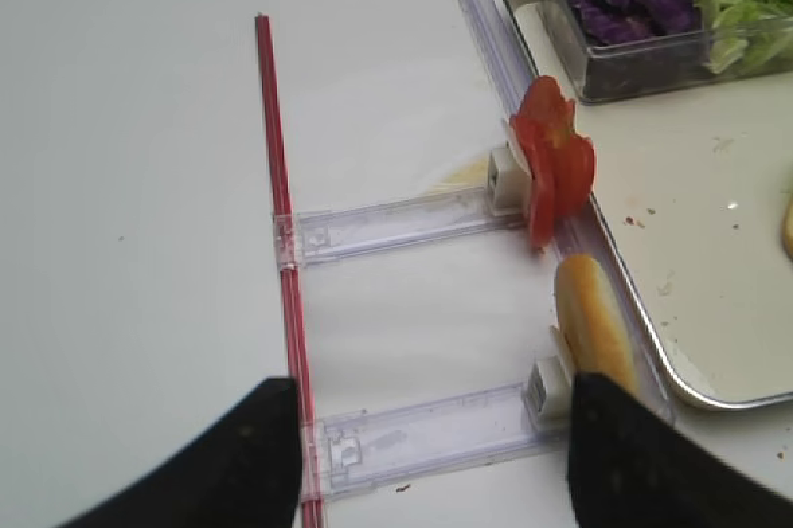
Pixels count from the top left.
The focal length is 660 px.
Prompt: Where does the red strip at (x=290, y=290) sit, left or right, with respect to the gripper?
Response: I'd say left.

Prompt: what's the forward distance to the red strip at (x=290, y=290) from the fingertips along the tool axis
Response: Roughly 10.0 inches.

